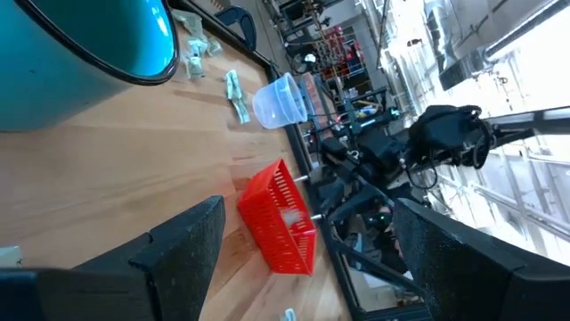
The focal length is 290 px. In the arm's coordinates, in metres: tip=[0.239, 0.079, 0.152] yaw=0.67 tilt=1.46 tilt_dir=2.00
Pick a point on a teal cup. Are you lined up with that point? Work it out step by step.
Teal cup: at (76, 50)
Going straight down, the gripper lands at: (16, 310)
Offset right in the image ~ -0.086 m (measured in the arm's xy plane; from this camera angle, the point appears right of the landing spot)
Offset up in the image ~ 0.041 m
Image right, in the arm's axes = (cos(yaw), sin(yaw)) = (cos(0.67), sin(0.67)) = (0.784, 0.621)
Image up, in the arm's axes = (-sin(yaw), cos(yaw)) = (-0.621, 0.784)
Move = offset right * image right + offset up * image up = -0.086 * (0.784, 0.621) + 0.041 * (-0.621, 0.784) = (-0.093, -0.021) m
New position = tip + move = (0.239, 0.079) + (-0.093, -0.021) = (0.146, 0.058) m
Length of the move = sqrt((-0.093)**2 + (-0.021)**2) = 0.095 m
Lined up (within 0.02 m)? 0.095 >= 0.02, so no
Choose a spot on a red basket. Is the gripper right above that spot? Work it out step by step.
Red basket: at (258, 213)
Going straight down, the gripper lands at: (16, 310)
Offset right in the image ~ 0.159 m
Offset up in the image ~ 0.198 m
Image right, in the arm's axes = (cos(yaw), sin(yaw)) = (cos(0.67), sin(0.67)) = (0.784, 0.621)
Image up, in the arm's axes = (-sin(yaw), cos(yaw)) = (-0.621, 0.784)
Move = offset right * image right + offset up * image up = 0.159 * (0.784, 0.621) + 0.198 * (-0.621, 0.784) = (0.002, 0.254) m
New position = tip + move = (0.239, 0.079) + (0.002, 0.254) = (0.241, 0.333) m
Length of the move = sqrt(0.002**2 + 0.254**2) = 0.254 m
Lined up (within 0.02 m)? 0.254 >= 0.02, so no
